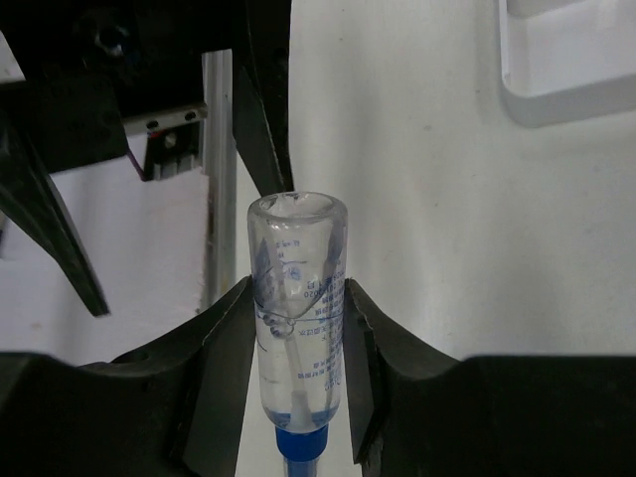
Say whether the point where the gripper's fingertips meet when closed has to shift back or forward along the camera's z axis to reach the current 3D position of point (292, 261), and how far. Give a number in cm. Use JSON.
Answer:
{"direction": "back", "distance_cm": 3.6}

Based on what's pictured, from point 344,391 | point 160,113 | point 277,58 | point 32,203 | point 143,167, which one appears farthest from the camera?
point 143,167

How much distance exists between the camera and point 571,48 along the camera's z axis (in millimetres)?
269

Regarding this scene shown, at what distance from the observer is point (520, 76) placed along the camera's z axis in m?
0.283

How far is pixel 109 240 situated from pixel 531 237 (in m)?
0.488

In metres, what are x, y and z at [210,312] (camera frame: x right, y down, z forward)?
(-0.029, 0.019, 0.106)

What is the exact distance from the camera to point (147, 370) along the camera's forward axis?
0.061 m

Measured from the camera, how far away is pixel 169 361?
71 millimetres

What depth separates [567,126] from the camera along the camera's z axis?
261 millimetres

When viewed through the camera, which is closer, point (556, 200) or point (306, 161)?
point (556, 200)

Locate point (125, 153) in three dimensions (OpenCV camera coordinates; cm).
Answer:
(-9.6, -4.5, 19.2)

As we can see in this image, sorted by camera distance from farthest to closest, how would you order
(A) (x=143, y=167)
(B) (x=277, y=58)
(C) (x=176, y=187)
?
(A) (x=143, y=167), (C) (x=176, y=187), (B) (x=277, y=58)

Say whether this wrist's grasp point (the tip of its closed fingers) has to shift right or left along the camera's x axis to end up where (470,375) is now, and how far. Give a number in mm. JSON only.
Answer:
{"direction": "right", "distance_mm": 20}

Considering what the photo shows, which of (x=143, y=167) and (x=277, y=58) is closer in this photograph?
(x=277, y=58)

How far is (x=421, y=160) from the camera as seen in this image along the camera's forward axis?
0.311 m

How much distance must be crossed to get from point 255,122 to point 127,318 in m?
0.373

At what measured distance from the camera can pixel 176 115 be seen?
197mm

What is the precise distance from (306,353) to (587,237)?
21.4 centimetres

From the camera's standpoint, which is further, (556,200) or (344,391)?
(344,391)

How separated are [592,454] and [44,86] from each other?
0.635 feet

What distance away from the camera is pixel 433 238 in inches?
11.51

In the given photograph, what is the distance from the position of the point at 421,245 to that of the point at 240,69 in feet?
0.615

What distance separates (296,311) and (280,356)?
1.7cm

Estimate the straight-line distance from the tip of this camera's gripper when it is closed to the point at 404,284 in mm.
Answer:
164

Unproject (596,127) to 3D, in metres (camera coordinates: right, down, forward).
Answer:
(0.183, -0.077, 0.252)

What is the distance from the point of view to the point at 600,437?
30 mm

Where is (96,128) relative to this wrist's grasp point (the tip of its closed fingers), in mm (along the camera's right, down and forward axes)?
(-94, -69, 25)
